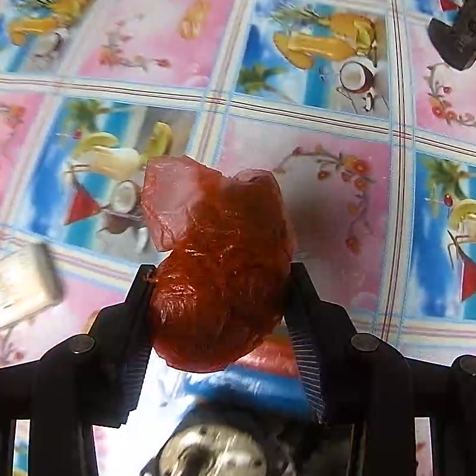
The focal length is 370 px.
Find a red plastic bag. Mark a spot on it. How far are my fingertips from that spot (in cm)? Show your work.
Where the fingertips would meet: at (225, 285), depth ≈ 12.9 cm
Red plastic bag: at (217, 300), depth ≈ 10.0 cm
Ahead = object depth − fingertip depth = 10.0 − 12.9 = -2.9 cm
Right of the fingertips ≈ -0.2 cm
Down from the fingertips ≈ -0.4 cm
Total distance = √(ahead² + right² + down²) = √((-2.9)² + (-0.2)² + (-0.4)²) = 2.9 cm
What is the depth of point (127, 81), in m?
0.301
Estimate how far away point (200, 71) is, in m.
0.298
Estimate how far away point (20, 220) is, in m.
0.262
